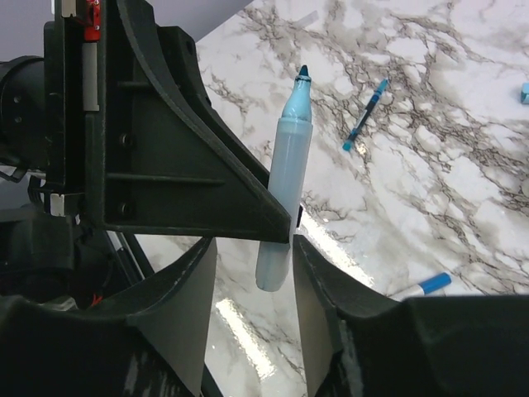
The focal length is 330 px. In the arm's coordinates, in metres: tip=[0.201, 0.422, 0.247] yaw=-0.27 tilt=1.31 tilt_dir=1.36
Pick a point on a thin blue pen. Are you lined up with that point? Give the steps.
Thin blue pen: at (365, 116)
Spot straight below the gripper: (253, 243)
Error right in the image: about 0.089 m
Error up in the image: about 0.227 m
Image right, in the arm's axes = (cos(yaw), sin(yaw)) = (cos(-0.27), sin(-0.27)) = (0.964, -0.267)
Image up, in the arm's axes = (-sin(yaw), cos(yaw)) = (0.267, 0.964)
Move = error right * image right + error up * image up = 0.089 * (0.964, -0.267) + 0.227 * (0.267, 0.964) = (0.146, 0.195) m
New position = tip + move = (0.201, 0.422) + (0.146, 0.195) = (0.347, 0.617) m
Distance to move = sqrt(0.146^2 + 0.195^2) = 0.244 m
Lined up (within 0.02 m)? 0.244 >= 0.02, so no
